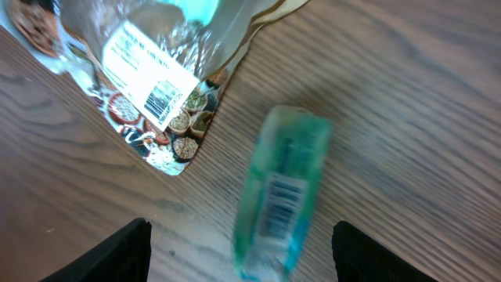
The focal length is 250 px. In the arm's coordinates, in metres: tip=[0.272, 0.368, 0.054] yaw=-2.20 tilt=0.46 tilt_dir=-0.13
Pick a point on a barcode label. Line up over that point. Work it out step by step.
Barcode label: pixel (282, 206)
Spot straight below the gripper: (255, 220)
Gap right in the image ≈ 0.011 m
Gap up in the image ≈ 0.007 m
Image right, in the arm's axes = (cos(yaw), sin(yaw)) = (cos(-2.20), sin(-2.20)) = (-0.589, -0.808)
Image up, in the arm's axes = (-sin(yaw), cos(yaw)) = (0.808, -0.589)
Move = gap right · image right + gap up · image up = 0.011 · (-0.589, -0.808) + 0.007 · (0.808, -0.589) = (-0.001, -0.013) m
Goal = tip + move = (0.272, 0.368) + (-0.001, -0.013) = (0.271, 0.355) m
Distance to move = √((-0.001)² + (-0.013)²) = 0.013 m
Lined up already (within 0.02 m)? 0.013 < 0.02, so yes
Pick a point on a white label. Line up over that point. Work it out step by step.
White label: pixel (146, 74)
Spot straight below the gripper: (255, 220)
Gap right in the image ≈ -0.062 m
Gap up in the image ≈ 0.068 m
Image right, in the arm's axes = (cos(yaw), sin(yaw)) = (cos(-2.20), sin(-2.20)) = (-0.589, -0.808)
Image up, in the arm's axes = (-sin(yaw), cos(yaw)) = (0.808, -0.589)
Move = gap right · image right + gap up · image up = -0.062 · (-0.589, -0.808) + 0.068 · (0.808, -0.589) = (0.091, 0.010) m
Goal = tip + move = (0.272, 0.368) + (0.091, 0.010) = (0.363, 0.378) m
Distance to move = √(0.091² + 0.010²) = 0.092 m
Lined up already (within 0.02 m)? 0.092 ≥ 0.02, so no
